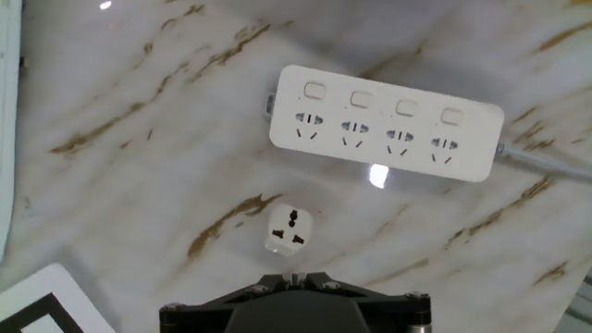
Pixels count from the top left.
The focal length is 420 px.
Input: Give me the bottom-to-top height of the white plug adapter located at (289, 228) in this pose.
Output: 0.041 meters
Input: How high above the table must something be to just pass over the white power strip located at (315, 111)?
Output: 0.031 meters
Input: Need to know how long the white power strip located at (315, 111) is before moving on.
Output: 0.206 meters
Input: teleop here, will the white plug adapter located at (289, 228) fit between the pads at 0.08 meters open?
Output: Yes
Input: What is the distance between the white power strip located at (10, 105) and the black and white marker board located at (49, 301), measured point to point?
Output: 0.186 meters
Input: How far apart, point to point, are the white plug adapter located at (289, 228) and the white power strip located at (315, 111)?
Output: 0.107 meters
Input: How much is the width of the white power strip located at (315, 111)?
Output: 0.070 meters
